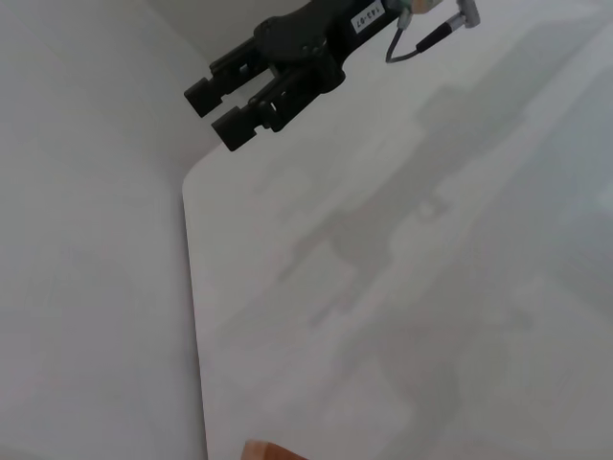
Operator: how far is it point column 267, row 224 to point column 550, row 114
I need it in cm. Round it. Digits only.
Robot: 26
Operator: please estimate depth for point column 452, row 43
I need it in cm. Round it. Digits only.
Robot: 49
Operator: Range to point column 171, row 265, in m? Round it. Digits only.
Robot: 0.60
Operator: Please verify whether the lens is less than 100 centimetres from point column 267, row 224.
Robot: Yes
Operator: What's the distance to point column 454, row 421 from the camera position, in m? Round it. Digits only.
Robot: 0.33
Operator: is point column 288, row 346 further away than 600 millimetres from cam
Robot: No
